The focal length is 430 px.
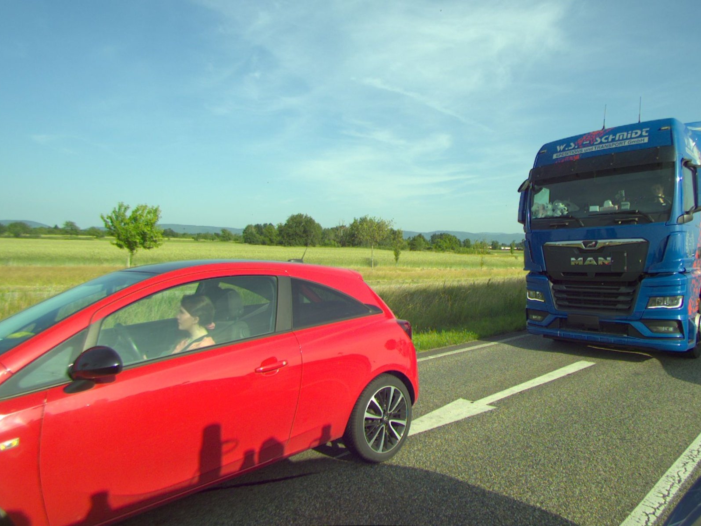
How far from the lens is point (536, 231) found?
7.52 metres

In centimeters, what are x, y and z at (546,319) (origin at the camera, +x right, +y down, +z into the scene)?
(339, 94, 739)

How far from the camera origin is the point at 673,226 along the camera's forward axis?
6013mm

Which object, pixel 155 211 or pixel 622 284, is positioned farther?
pixel 155 211

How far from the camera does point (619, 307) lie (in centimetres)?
655

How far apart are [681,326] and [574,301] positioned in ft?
4.70

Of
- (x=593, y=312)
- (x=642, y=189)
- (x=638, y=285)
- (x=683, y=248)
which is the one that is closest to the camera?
(x=683, y=248)

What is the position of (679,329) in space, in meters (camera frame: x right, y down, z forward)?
(4.72, 0.92, 6.08)

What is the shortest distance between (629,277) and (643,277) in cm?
21

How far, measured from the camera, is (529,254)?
7.59 metres

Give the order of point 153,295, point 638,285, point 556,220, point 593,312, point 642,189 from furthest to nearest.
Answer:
point 642,189
point 556,220
point 593,312
point 638,285
point 153,295

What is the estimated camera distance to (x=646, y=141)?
643cm

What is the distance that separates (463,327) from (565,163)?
389 cm

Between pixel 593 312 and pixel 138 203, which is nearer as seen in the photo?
pixel 593 312

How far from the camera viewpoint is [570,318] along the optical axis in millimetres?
7231

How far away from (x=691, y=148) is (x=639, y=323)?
8.88ft

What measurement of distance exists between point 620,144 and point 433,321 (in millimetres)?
5604

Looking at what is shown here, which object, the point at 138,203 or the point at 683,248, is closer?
the point at 683,248

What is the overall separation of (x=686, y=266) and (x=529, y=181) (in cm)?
269

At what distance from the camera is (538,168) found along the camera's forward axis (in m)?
7.68

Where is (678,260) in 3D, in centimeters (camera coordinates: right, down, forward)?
(465, -3, 598)

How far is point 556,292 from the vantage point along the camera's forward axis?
7270 millimetres

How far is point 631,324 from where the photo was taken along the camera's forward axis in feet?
21.1
